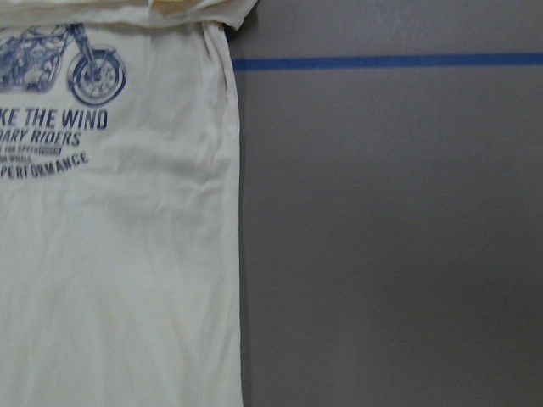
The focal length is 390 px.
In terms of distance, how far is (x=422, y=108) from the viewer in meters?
0.304

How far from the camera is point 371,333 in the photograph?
0.287 metres

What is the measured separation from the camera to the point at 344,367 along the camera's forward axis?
28.6cm

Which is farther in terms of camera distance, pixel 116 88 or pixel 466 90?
pixel 116 88

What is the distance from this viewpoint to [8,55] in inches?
13.41

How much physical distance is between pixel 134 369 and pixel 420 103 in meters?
0.299

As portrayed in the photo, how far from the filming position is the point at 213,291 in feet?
0.984

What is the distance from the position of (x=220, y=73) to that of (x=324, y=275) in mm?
183

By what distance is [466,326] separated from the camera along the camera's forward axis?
282 mm

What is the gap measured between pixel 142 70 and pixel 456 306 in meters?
0.307

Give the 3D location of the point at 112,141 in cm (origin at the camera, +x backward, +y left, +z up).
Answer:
(-32.0, 13.1, 5.0)

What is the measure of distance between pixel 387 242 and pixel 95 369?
242mm

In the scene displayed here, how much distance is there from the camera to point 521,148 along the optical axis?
0.963 feet

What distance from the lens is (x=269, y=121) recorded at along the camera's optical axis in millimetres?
315

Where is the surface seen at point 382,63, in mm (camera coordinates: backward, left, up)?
(-311, -87, 110)

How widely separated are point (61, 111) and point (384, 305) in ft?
0.995

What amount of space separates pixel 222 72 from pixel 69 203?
164 mm

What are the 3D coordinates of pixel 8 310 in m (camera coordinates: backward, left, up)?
(-0.310, 0.209, -0.086)

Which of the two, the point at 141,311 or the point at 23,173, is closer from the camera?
the point at 141,311

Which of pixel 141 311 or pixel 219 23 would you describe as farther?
pixel 219 23

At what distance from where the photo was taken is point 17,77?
0.337m
